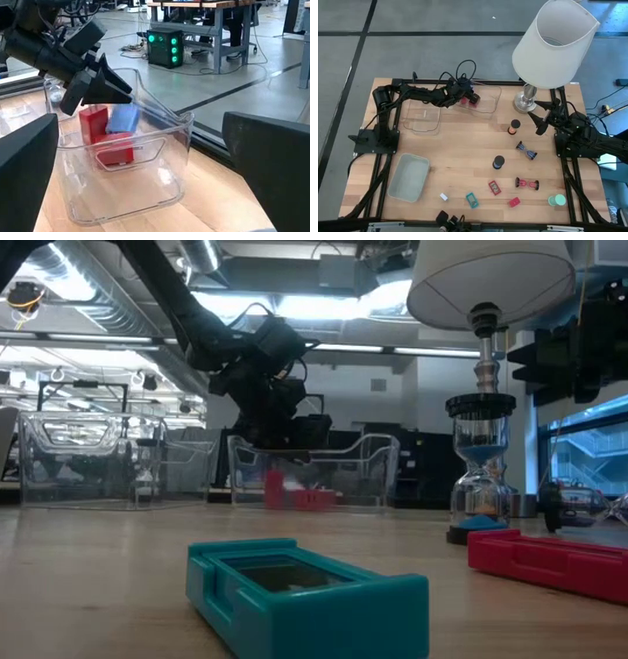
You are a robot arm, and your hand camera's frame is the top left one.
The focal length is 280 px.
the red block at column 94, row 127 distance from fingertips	14.5in.
